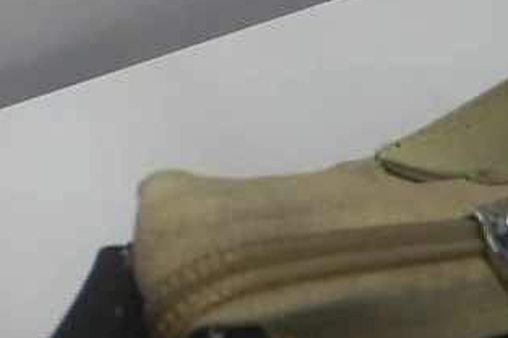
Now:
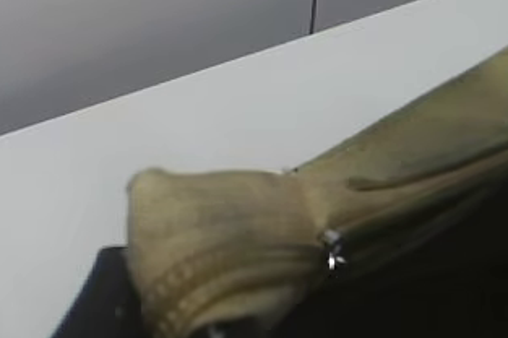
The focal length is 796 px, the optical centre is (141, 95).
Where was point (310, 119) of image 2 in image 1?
[325, 90]
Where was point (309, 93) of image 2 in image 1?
[323, 64]
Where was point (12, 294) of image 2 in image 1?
[29, 264]
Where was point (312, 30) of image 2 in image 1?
[327, 0]
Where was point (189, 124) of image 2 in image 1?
[203, 95]
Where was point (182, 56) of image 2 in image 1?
[197, 27]
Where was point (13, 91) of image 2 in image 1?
[29, 64]
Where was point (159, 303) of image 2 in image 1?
on the gripper
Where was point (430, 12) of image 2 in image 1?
out of view
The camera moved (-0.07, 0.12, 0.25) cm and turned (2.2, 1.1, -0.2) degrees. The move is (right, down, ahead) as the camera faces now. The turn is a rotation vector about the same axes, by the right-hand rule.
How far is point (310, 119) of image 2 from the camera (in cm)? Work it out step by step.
In image 1: (325, 90)
Lens distortion: small
Without the rotation = (325, 90) rotated by (-2.2, -1.1, 0.2) degrees = (309, 121)
Parallax in y = 121 − 119 = 2 px, too small to triangulate
Estimated depth ≈ 49.7 cm
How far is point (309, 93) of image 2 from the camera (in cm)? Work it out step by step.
In image 1: (323, 64)
Lens distortion: small
Without the rotation = (323, 64) rotated by (-2.2, -1.1, 0.2) degrees = (307, 95)
Parallax in x = 307 − 309 = -2 px, too small to triangulate
Estimated depth ≈ 51.7 cm
